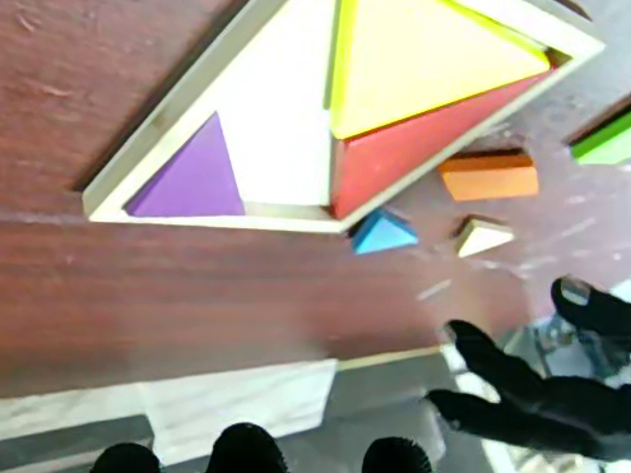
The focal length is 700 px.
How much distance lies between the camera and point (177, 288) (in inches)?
17.02

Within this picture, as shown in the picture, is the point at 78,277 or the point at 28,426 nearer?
the point at 78,277

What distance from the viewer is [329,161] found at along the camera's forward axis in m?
0.331

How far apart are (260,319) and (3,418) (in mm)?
224

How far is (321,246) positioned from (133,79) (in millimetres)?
236

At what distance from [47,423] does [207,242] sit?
29.0 cm

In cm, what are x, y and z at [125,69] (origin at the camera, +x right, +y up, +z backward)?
(-6.2, 5.4, -22.5)

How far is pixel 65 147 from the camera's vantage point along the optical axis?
252 mm

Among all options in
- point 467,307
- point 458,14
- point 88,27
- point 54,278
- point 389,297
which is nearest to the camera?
point 88,27

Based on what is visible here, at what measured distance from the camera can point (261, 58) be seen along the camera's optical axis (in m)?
0.235

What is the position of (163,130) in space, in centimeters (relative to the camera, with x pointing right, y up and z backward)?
(-5.5, 3.7, -24.8)

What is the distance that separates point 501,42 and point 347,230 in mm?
186

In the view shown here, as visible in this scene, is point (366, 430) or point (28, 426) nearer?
point (28, 426)

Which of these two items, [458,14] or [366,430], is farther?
[366,430]

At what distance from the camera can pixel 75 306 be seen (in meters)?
0.399

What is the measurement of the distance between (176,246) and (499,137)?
0.181 m

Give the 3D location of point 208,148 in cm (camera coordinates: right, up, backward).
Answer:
(-4.2, 3.4, -27.2)

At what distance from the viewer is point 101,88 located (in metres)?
0.229

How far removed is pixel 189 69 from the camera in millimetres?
237

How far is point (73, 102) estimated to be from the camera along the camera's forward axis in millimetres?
231

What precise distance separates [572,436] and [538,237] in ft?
0.934

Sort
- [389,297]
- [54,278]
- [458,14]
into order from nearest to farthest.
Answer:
[458,14], [54,278], [389,297]

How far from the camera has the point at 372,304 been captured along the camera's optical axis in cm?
64.5
